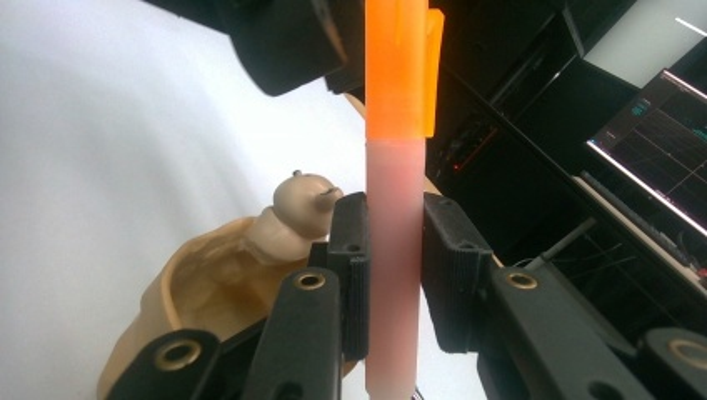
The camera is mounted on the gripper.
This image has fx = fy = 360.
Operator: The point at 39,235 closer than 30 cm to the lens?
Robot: Yes
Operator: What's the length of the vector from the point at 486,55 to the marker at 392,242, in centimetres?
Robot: I get 165.8 cm.
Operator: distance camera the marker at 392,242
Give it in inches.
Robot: Approximately 3.7 in.
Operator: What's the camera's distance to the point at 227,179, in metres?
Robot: Somewhere near 0.273 m.
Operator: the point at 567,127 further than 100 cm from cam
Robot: Yes
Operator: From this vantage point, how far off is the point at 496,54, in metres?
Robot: The depth is 1.509 m.
